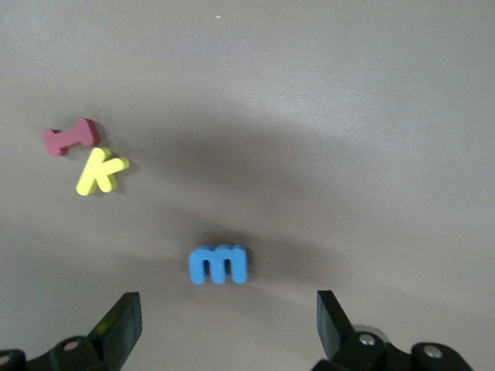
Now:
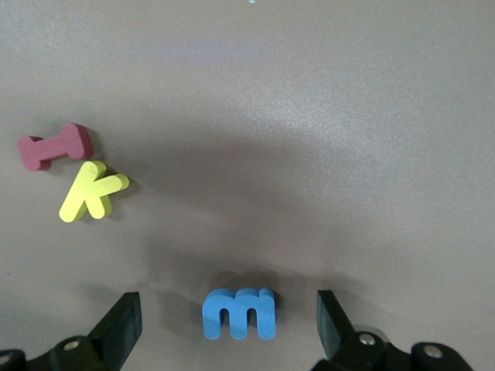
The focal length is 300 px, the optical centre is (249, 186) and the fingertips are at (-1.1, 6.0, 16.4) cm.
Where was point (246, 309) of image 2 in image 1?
[223, 260]
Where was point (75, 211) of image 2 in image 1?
[88, 187]
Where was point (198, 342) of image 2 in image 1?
[186, 285]
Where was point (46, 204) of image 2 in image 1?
[65, 182]
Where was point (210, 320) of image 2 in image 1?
[195, 268]
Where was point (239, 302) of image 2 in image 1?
[217, 254]
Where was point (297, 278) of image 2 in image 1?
[266, 238]
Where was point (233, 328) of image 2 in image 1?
[214, 275]
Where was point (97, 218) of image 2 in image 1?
[105, 192]
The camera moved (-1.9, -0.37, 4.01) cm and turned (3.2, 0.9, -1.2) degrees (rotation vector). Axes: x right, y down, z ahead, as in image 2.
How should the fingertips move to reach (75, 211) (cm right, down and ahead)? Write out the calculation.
In image 1: (88, 187)
Lens distortion: small
Without the rotation = (88, 187) rotated by (-3.2, -0.9, 1.2) degrees = (81, 200)
Parallax in y = 200 - 211 = -11 px
Pixels from centre = 200 - 186 = 14 px
Depth = (focal length * move down - pixels from centre * move ahead) / parallax = (300 * (-0.37) - 14 * 4.01) / (-11) = (-111 - 56.14) / (-11) = -167.14 / (-11) = 15.2 cm
Right of the camera = (x - centre x) * depth / focal length = (75 - 249) * 15.2 / 300 = -8.8 cm
Down from the camera = (y - centre y) * depth / focal length = (211 - 186) * 15.2 / 300 = 1.3 cm
From the fingertips = (right, down, depth) - fingertips = (-8.8, 1.3, 15.2) - (-1.1, 6.0, 16.4) = (-7.7, -4.7, -1.2) cm
Is that point where the fingertips would close? no
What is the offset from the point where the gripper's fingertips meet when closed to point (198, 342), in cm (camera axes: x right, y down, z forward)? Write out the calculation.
In image 1: (186, 285)
Lens distortion: small
Without the rotation = (186, 285) rotated by (-3.2, -0.9, 1.2) degrees = (177, 303)
Parallax in y = 303 - 342 = -39 px
Pixels from centre = 303 - 186 = 117 px
Depth = (focal length * move down - pixels from centre * move ahead) / parallax = (300 * (-0.37) - 117 * 4.01) / (-39) = (-111 - 469.17) / (-39) = -580.17 / (-39) = 14.9 cm
Right of the camera = (x - centre x) * depth / focal length = (198 - 249) * 14.9 / 300 = -2.5 cm
Down from the camera = (y - centre y) * depth / focal length = (342 - 186) * 14.9 / 300 = 7.7 cm
From the fingertips = (right, down, depth) - fingertips = (-2.5, 7.7, 14.9) - (-1.1, 6.0, 16.4) = (-1.4, 1.7, -1.5) cm
Is that point where the fingertips would close? maybe
